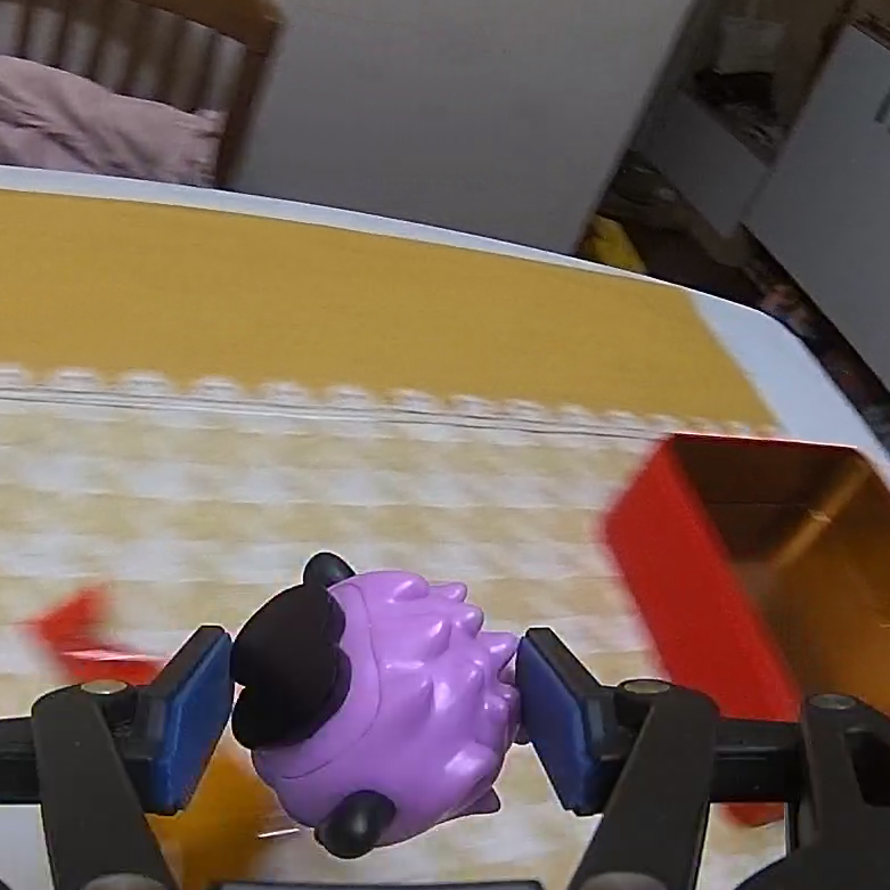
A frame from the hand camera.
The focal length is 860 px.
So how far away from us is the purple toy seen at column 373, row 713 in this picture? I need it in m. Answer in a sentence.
The distance from the camera to the purple toy seen at column 373, row 713 is 0.130 metres.
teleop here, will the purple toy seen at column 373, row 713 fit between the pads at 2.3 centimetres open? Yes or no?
no
